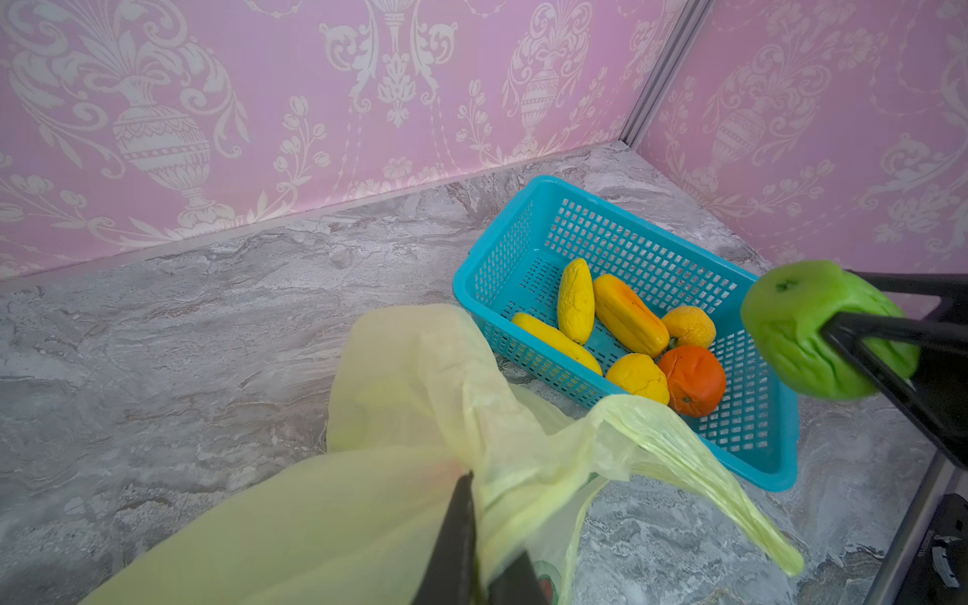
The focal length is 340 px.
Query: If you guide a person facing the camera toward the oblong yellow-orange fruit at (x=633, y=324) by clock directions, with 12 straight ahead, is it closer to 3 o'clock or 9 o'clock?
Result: 9 o'clock.
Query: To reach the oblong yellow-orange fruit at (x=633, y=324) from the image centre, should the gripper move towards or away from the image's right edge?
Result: Towards.
